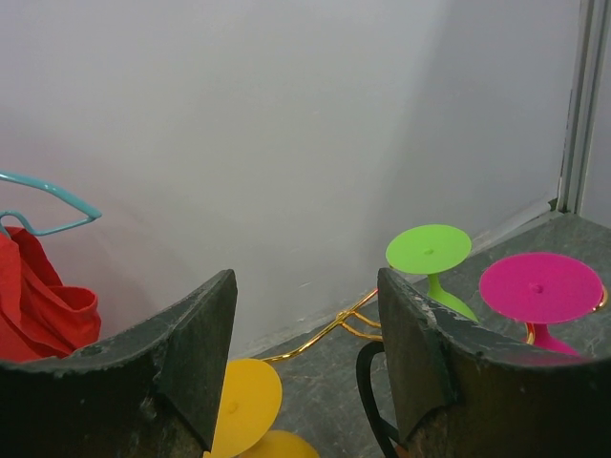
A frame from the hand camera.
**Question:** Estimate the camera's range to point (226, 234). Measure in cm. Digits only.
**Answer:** 52.9

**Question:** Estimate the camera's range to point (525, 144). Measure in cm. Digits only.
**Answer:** 68.3

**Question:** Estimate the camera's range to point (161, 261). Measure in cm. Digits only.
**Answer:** 51.5

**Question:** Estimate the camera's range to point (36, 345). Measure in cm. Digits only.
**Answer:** 34.0

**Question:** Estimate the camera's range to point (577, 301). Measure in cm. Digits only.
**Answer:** 24.3

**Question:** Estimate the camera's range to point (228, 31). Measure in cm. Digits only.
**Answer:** 42.6

